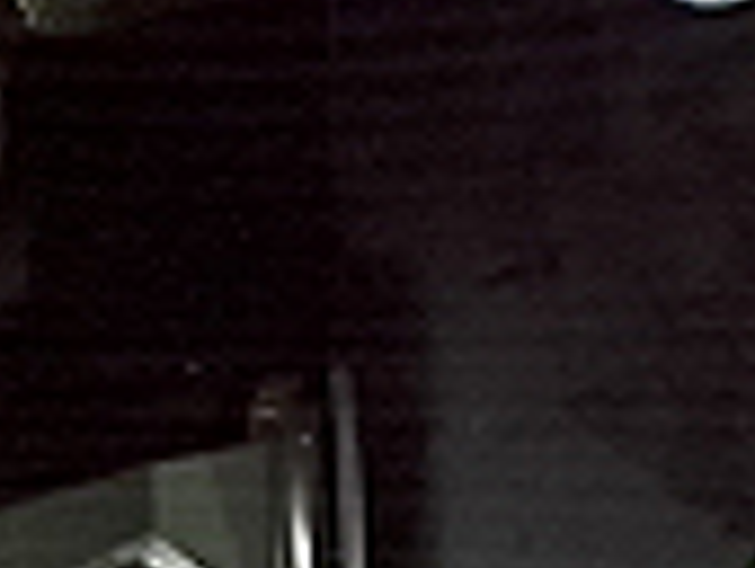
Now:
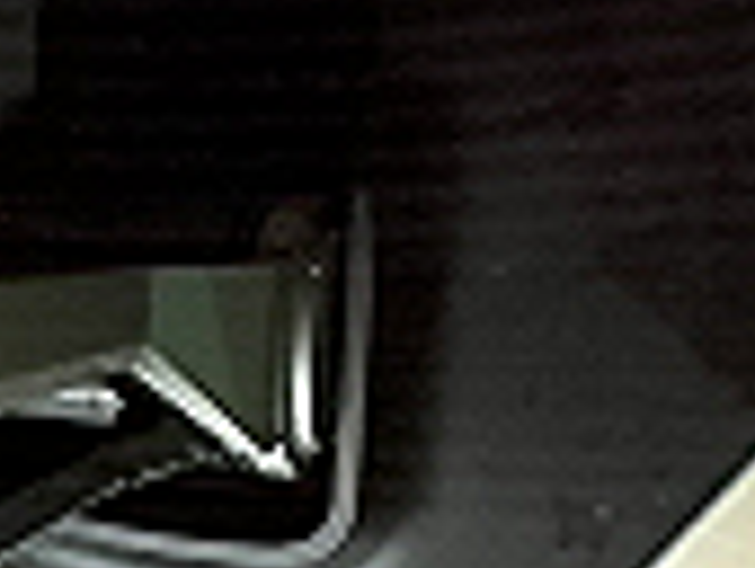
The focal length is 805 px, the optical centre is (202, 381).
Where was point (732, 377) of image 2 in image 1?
[710, 510]
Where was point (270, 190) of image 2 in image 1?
[256, 366]
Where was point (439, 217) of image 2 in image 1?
[415, 380]
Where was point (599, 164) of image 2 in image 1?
[553, 323]
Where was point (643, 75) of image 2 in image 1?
[580, 244]
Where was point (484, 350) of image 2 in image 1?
[473, 501]
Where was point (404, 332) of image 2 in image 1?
[395, 490]
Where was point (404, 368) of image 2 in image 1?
[399, 524]
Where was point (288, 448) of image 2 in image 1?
out of view
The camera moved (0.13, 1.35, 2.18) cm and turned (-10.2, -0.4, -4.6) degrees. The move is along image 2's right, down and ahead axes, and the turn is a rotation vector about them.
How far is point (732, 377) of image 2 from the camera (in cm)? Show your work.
Match in image 1: (710, 510)
Lens distortion: small
With the camera's turn undone = (710, 510) rotated by (10.2, 0.4, 4.6) degrees = (703, 406)
Disparity in x = 703 - 732 = -29 px
Pixels from centre = 703 - 202 = 501 px
Depth = (focal length * move right - pixels from centre * move ahead) / disparity = (805 * 0.13 - 501 * 2.18) / (-29) = (104.65 - 1092.18) / (-29) = -987.53 / (-29) = 34.1 cm
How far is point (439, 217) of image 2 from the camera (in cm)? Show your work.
Match in image 1: (415, 380)
Lens distortion: small
With the camera's turn undone = (415, 380) rotated by (10.2, 0.4, 4.6) degrees = (429, 253)
Disparity in y = 253 - 217 = 36 px
Pixels from centre = 253 - 381 = -128 px
Depth = (focal length * move down - pixels from centre * move ahead) / disparity = (805 * 1.35 - (-128) * 2.18) / 36 = (1086.75 - (-279.04)) / 36 = 1365.79 / 36 = 37.9 cm
